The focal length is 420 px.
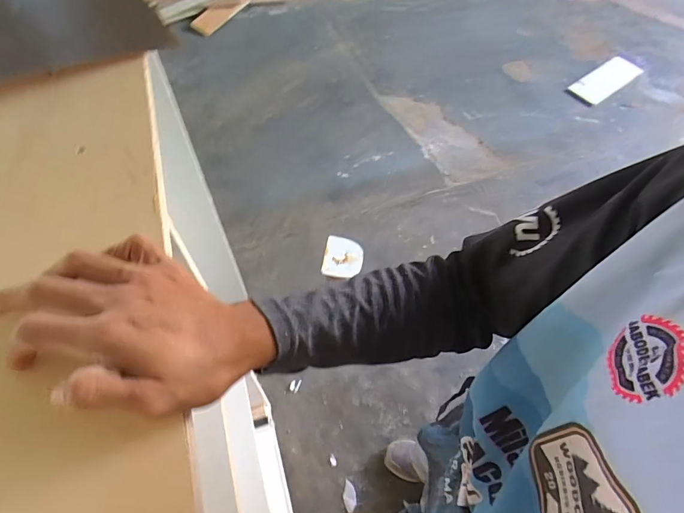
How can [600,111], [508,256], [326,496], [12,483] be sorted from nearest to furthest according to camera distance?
[12,483], [508,256], [326,496], [600,111]

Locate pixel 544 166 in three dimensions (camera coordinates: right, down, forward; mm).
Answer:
(928, -412, 1904)

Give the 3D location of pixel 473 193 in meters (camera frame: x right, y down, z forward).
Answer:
(0.580, -0.276, 1.835)

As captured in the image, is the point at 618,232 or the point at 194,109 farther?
the point at 194,109

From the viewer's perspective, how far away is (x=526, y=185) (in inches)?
72.85

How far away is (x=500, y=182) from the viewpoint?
187.1 centimetres

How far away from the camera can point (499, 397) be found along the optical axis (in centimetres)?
39.0

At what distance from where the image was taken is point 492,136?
201.4 centimetres

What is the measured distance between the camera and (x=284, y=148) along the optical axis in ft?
6.681

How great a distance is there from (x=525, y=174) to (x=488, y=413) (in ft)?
5.579

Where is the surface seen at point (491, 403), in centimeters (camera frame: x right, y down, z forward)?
(14.3, 14.1, 39.9)

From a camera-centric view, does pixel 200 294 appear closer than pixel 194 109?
Yes

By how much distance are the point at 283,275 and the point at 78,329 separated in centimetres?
142.2

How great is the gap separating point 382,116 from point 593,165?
3.322 feet

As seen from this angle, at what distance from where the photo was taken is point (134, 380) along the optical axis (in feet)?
0.765

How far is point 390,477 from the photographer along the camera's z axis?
126.3cm

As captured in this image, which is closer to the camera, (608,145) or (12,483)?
(12,483)

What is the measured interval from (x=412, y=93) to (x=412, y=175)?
1.906ft

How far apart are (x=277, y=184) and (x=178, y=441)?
1823 millimetres

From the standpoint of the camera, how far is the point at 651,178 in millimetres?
269

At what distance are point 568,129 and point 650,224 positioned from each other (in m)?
2.076

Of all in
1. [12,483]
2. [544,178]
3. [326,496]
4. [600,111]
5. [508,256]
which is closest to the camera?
[12,483]

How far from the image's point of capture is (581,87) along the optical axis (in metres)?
2.147
